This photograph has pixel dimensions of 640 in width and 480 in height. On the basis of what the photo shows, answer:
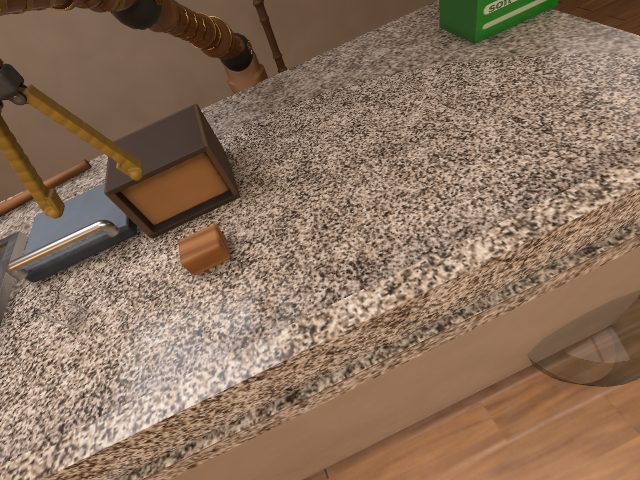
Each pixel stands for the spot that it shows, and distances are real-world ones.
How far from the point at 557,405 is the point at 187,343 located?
1.273m

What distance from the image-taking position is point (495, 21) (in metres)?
1.091

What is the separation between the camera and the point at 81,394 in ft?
2.334

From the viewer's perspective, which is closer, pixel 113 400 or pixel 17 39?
pixel 113 400

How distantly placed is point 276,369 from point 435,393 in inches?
31.31

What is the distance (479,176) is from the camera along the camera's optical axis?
0.782 meters

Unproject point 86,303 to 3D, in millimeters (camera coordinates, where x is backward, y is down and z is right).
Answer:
(-870, 158, -579)

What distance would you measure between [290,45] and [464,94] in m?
2.524

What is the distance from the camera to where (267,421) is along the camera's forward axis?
1.956 feet

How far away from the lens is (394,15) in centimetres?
318.1

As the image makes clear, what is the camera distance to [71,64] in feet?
8.558

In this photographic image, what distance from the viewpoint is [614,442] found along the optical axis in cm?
113.2

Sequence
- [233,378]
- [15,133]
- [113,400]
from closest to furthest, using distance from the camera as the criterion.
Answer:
[233,378] < [113,400] < [15,133]

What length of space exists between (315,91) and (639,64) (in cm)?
87.8

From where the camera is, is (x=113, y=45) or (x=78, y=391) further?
(x=113, y=45)

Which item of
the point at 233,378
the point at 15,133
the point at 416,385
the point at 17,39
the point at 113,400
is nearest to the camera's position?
the point at 233,378

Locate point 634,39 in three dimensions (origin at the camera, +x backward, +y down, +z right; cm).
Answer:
(-92.7, -53.0, 83.2)

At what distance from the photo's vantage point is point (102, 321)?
0.818 meters

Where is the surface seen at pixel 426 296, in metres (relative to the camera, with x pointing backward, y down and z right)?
(-0.529, 0.085, 0.161)

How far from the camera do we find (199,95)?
10.059 ft

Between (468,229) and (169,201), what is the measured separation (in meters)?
0.728

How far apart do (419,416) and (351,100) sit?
1117 mm
